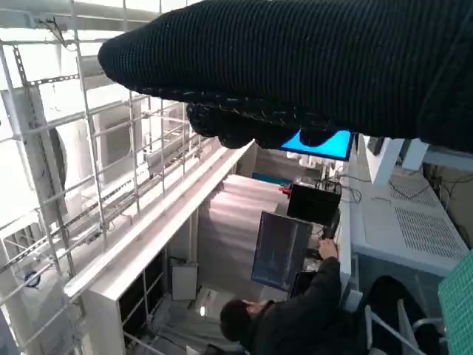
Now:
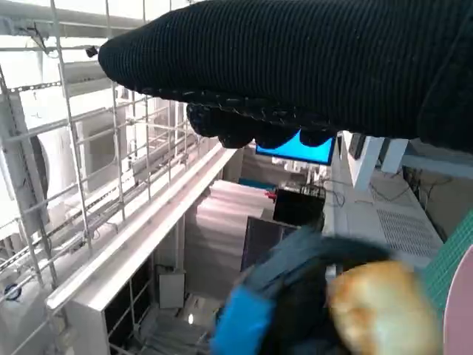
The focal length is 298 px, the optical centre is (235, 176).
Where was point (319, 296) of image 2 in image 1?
moved
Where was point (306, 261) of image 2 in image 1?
moved
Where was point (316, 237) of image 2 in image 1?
moved
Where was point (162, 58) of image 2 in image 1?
on the gripper
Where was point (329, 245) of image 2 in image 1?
moved
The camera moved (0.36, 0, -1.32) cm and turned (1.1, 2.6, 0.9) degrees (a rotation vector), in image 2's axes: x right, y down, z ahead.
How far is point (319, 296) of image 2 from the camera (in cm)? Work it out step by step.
Same point in image 1: it moved, so can't triangulate
Estimated depth ≈ 15.5 cm
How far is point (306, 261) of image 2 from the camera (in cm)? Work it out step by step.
Same point in image 1: it moved, so can't triangulate
Estimated depth ≈ 15.3 cm
